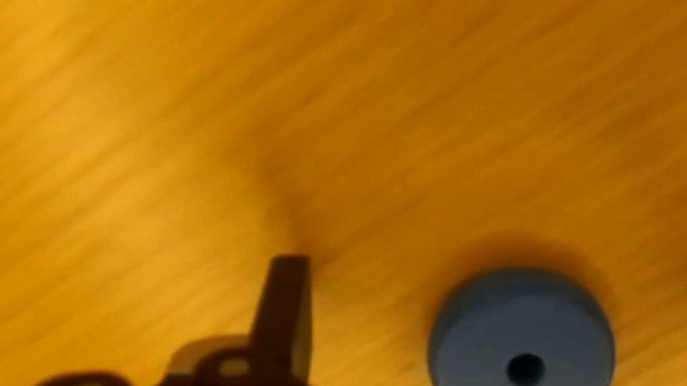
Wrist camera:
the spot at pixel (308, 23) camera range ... 15 centimetres
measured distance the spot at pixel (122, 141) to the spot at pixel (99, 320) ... 4 centimetres
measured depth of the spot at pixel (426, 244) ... 17 centimetres
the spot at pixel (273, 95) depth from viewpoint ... 16 centimetres
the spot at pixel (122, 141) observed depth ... 16 centimetres
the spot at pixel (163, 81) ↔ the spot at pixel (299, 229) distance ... 4 centimetres
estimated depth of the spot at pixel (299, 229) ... 17 centimetres
